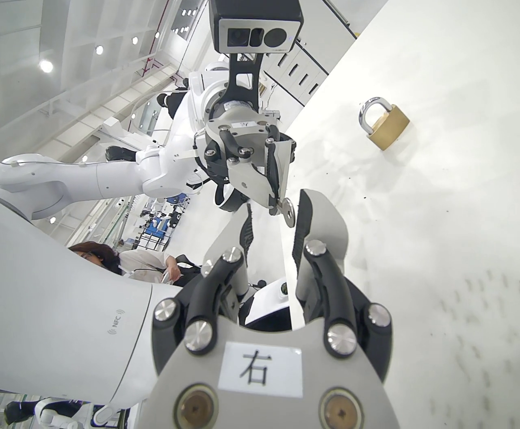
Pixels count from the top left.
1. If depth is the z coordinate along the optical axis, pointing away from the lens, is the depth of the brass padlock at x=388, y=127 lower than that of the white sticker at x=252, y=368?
no
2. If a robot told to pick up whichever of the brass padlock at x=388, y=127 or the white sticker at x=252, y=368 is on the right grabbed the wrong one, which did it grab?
the white sticker
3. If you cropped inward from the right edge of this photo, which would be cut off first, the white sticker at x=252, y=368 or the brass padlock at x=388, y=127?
the brass padlock
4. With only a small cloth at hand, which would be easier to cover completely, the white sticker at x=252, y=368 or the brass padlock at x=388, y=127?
the white sticker
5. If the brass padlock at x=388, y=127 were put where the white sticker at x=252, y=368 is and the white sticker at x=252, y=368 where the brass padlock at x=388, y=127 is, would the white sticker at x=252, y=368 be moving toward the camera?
no
